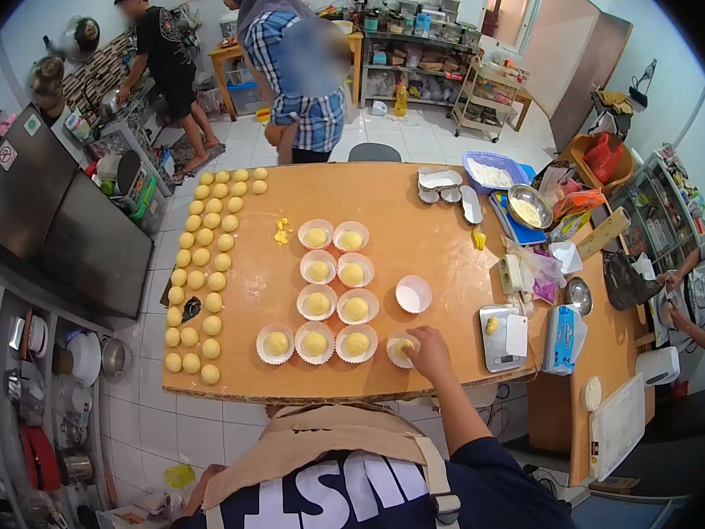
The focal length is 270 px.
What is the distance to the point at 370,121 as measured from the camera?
84.22 inches

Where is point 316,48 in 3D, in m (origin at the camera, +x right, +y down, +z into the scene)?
(-0.093, -0.622, 0.588)

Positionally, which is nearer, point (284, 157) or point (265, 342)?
point (265, 342)

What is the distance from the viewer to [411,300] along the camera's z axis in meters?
0.657

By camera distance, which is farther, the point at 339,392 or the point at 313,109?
the point at 313,109

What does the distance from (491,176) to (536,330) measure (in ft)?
1.828

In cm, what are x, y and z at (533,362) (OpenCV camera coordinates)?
(51.0, 26.4, 59.6)

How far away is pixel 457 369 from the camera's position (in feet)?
1.932

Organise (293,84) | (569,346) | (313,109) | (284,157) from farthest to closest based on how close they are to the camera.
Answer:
(284,157), (313,109), (293,84), (569,346)

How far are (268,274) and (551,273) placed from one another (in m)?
0.796

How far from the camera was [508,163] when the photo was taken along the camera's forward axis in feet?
2.792

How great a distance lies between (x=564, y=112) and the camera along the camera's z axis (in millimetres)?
2062

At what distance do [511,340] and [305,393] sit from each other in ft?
1.787

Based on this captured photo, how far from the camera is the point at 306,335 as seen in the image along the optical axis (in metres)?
0.607

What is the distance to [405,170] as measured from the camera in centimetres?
84.6

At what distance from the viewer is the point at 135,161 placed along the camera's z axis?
3.799 ft

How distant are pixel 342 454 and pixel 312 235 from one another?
1.885 ft

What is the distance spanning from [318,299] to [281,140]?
0.611 meters

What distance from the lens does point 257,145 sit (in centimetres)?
192.8

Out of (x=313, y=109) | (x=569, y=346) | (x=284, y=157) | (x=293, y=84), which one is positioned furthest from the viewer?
(x=284, y=157)

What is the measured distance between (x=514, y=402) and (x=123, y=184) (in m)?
2.550

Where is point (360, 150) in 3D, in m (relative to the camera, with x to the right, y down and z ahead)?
(0.045, -0.561, 1.256)
